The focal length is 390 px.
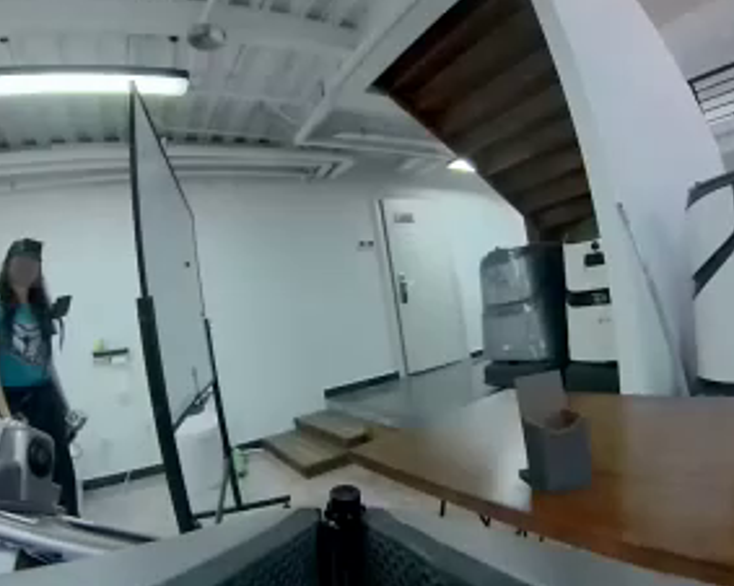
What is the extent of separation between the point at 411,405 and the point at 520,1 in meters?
2.734

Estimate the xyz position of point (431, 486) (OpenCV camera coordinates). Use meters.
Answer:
(0.109, 0.315, 0.598)

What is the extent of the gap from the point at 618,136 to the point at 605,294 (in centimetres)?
89.8

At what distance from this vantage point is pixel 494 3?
1.893 metres

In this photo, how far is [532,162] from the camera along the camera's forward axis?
9.693ft

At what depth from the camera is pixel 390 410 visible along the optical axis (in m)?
2.804

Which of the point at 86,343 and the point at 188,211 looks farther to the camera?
the point at 86,343

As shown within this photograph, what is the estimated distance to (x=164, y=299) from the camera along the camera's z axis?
3.234 ft

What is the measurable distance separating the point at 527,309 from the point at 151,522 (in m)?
2.744

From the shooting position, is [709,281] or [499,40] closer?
[709,281]

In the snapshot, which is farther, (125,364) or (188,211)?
(125,364)

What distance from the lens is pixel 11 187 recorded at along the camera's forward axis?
234.4 cm

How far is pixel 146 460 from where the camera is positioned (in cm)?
257.8

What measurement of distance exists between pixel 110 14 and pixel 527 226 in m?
3.538

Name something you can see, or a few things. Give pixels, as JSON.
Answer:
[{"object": "person", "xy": [16, 346]}]

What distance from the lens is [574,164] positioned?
2.708 meters

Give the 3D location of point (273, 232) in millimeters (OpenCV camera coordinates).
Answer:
(-838, -555, 3450)

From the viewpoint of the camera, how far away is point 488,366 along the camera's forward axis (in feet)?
9.363
